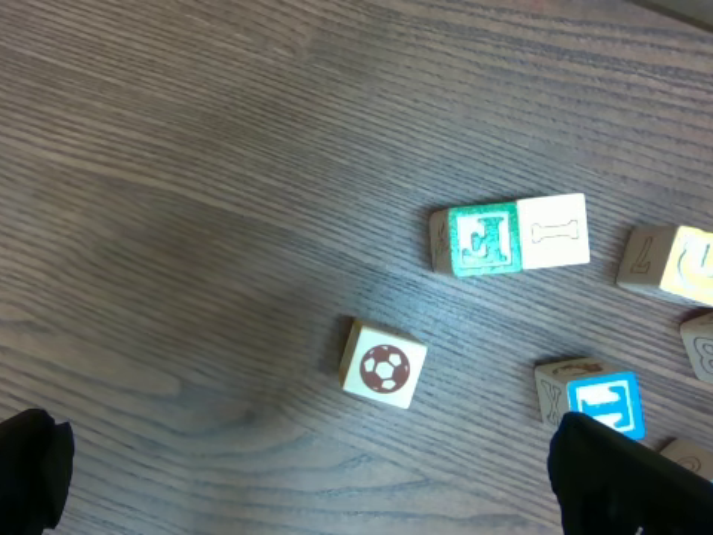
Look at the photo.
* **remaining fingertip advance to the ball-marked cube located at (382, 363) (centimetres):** 10
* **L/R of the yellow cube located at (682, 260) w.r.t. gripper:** right
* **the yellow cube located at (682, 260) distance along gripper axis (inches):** 5
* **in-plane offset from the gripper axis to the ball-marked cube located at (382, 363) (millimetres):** right 40 and down 57
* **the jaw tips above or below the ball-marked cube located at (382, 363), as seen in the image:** below
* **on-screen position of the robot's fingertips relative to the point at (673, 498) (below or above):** above
